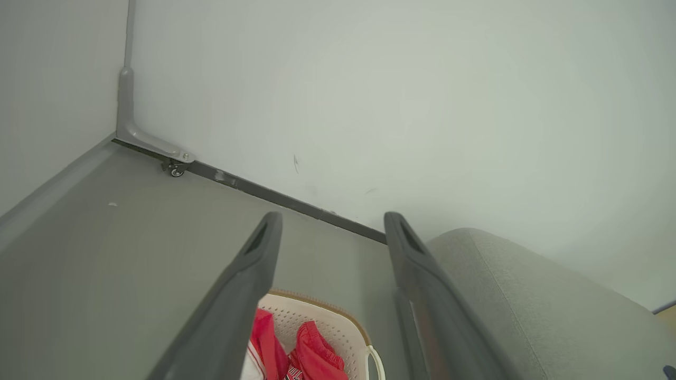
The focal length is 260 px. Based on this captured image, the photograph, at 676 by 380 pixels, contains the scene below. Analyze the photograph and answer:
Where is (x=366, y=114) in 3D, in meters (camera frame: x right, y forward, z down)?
(0.083, 0.730, -0.249)

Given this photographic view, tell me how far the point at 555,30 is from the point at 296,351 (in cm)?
92.2

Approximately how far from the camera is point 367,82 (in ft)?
2.22

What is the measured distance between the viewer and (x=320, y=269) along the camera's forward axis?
795 mm

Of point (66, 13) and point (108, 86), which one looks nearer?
point (66, 13)

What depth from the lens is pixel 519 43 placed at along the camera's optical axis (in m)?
0.60

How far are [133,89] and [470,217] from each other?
3.770 feet

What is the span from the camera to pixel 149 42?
24.16 inches

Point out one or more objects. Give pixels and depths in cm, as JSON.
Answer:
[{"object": "basket", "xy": [338, 328], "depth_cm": 53.3}]

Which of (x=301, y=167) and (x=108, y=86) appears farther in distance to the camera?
(x=301, y=167)

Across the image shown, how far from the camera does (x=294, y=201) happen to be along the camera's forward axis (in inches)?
35.88

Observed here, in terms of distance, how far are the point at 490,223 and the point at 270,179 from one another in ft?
2.75

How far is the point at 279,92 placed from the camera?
27.32 inches

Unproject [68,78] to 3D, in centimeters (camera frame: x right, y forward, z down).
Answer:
(-51.8, 46.3, -24.0)

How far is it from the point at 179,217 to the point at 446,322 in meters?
0.77

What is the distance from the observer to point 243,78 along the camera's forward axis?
672 mm

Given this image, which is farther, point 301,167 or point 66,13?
point 301,167

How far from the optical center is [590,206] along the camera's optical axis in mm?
907
